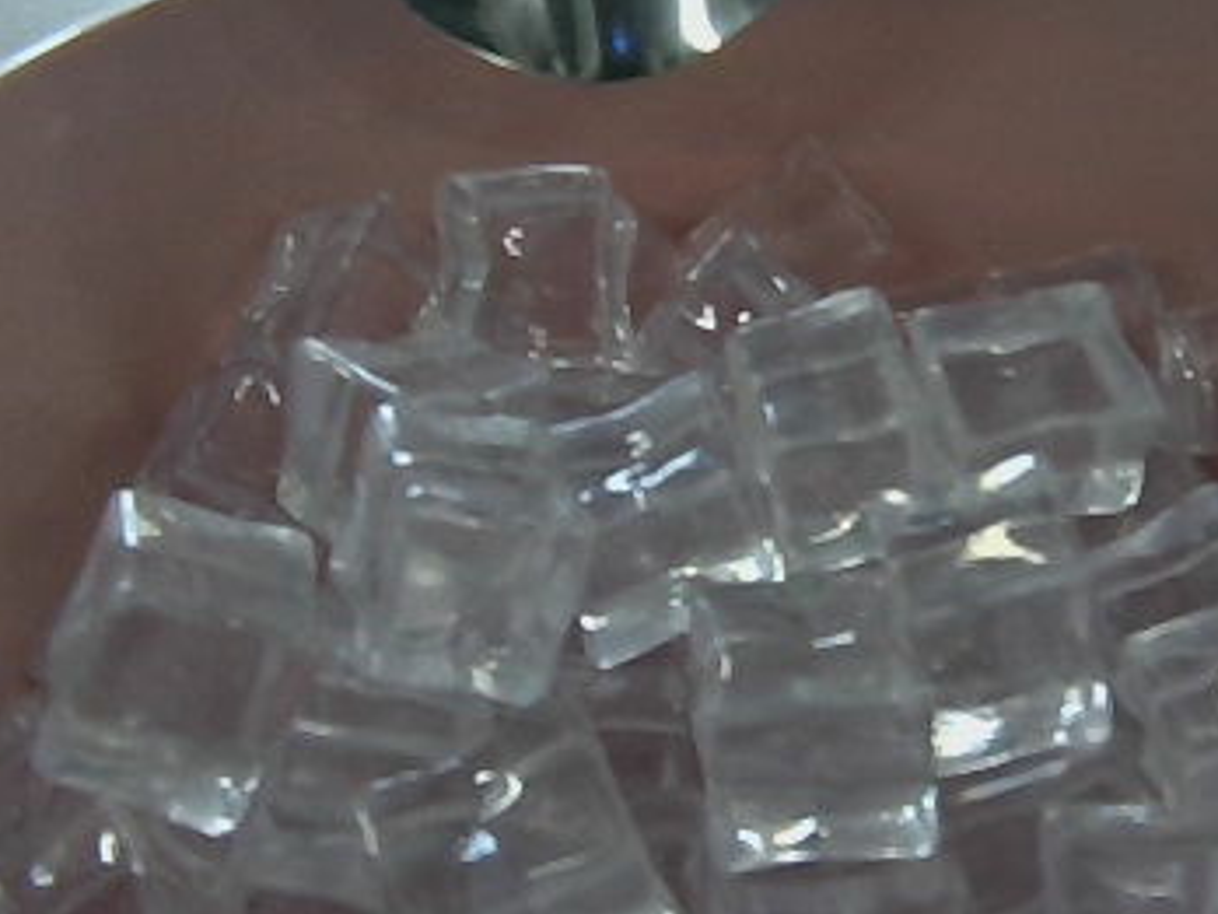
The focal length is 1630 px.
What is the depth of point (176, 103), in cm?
19.9
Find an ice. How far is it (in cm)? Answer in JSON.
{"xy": [183, 628], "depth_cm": 16.1}
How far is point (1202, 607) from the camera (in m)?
0.181
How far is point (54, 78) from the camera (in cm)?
18.6
